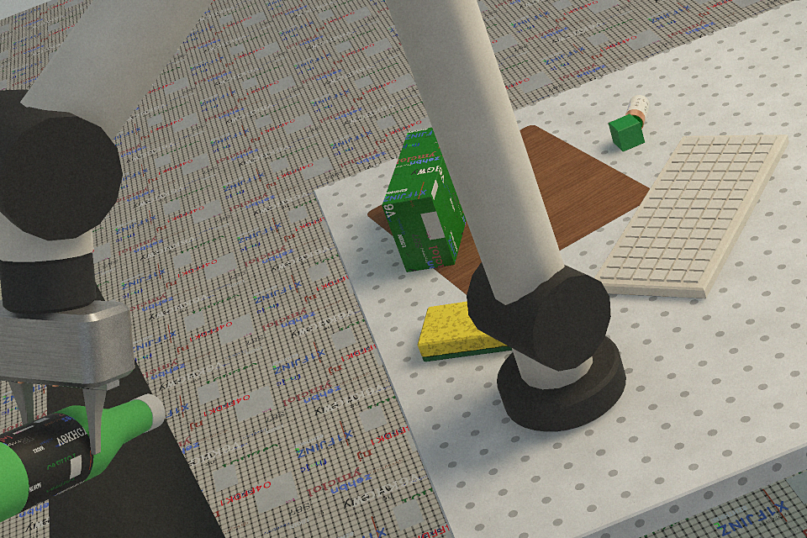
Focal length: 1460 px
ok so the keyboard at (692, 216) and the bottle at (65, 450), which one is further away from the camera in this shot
the keyboard

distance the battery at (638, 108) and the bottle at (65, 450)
about 0.97m

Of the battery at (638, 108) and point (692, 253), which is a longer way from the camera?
the battery at (638, 108)

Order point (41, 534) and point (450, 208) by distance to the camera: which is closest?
point (450, 208)

